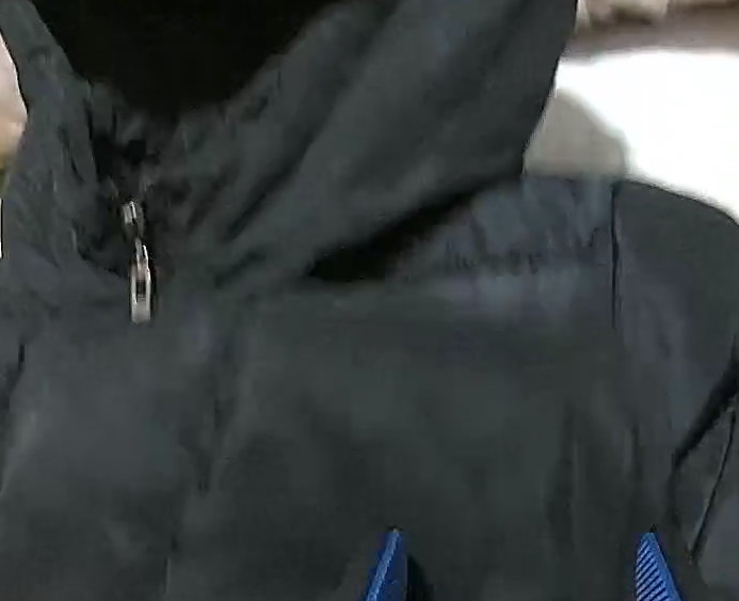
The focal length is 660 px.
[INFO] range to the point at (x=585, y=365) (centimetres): 16
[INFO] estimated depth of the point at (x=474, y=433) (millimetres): 153
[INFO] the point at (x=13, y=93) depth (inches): 16
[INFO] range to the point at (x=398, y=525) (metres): 0.14
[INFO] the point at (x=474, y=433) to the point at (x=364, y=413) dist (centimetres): 3
